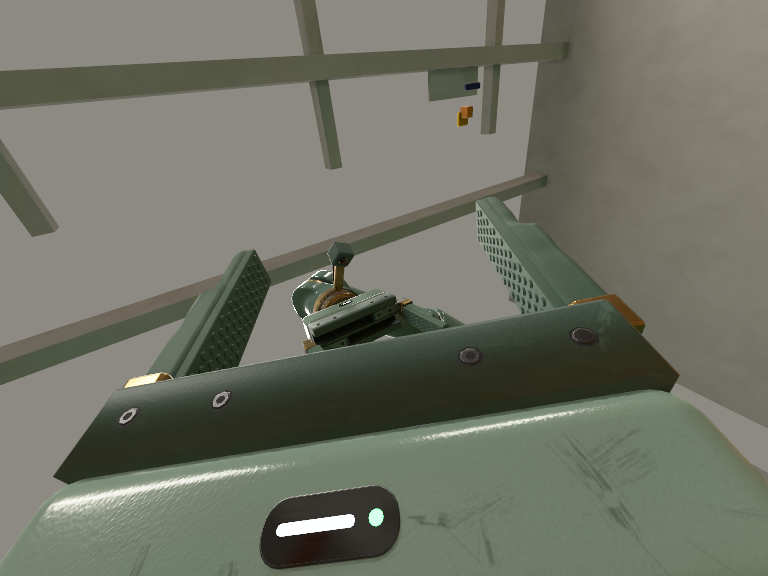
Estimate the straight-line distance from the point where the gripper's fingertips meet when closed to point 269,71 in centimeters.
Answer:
284.0

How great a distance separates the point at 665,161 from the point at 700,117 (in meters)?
0.470

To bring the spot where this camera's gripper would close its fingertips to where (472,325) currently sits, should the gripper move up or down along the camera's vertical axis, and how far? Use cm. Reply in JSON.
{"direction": "down", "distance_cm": 2.9}

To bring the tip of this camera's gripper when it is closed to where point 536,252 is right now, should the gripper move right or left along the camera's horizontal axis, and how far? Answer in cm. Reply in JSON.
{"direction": "right", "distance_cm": 5.7}

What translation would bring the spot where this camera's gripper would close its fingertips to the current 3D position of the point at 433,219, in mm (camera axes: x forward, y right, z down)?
(3684, 608, -809)

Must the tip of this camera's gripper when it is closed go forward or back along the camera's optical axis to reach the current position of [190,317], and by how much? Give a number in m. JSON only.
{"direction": "back", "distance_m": 0.037}

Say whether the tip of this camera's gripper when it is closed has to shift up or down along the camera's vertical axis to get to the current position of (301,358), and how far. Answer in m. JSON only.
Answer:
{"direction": "down", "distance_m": 0.037}

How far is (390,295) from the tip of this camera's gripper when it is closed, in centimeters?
25.2

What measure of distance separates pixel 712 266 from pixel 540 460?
16.796 feet

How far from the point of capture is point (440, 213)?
386.0 cm

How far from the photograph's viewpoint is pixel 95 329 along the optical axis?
2.390m

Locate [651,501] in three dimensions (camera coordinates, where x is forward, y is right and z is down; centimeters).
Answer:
(3.7, 3.2, 2.5)

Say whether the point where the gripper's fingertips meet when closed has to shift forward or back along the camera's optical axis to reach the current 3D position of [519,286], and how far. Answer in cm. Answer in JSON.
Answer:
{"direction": "back", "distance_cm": 4.6}

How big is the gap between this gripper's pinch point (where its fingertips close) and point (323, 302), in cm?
28.0

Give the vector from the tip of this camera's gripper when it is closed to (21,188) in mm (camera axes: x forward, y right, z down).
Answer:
(1834, -2265, -603)

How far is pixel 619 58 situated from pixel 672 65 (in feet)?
1.783

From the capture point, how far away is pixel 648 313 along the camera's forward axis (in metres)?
4.305

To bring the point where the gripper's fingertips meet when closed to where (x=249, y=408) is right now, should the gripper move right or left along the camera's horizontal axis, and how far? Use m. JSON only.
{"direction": "left", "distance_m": 0.018}

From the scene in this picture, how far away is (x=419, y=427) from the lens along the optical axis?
5.2cm

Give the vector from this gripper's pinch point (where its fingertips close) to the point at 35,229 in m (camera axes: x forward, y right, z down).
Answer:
(1.939, -2.292, -0.365)
